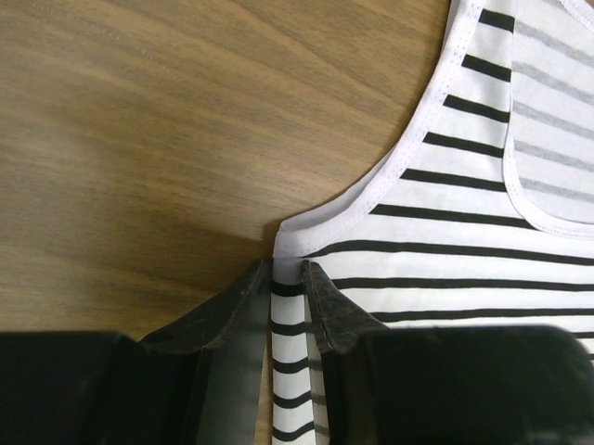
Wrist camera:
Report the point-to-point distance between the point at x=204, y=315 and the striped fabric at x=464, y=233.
0.149 metres
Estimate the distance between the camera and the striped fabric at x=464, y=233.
0.189 metres
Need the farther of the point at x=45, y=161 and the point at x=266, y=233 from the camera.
The point at x=266, y=233
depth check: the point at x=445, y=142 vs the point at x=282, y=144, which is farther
The point at x=445, y=142
